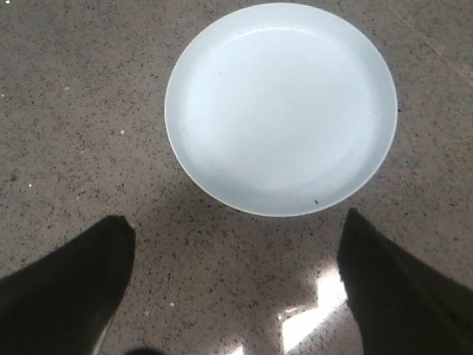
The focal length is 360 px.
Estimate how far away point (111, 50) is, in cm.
33.3
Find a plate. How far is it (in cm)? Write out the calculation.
Pixel: (281, 103)
Opposite edges: (165, 109), (397, 109)
Size in the image = 397 - 165 = 232 px
Physical size: about 18.3 cm
Distance from the camera = focal length * physical size / size in the image = 360 * 18.3 / 232 = 28.4 cm
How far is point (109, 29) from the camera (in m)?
0.339
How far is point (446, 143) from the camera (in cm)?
29.4
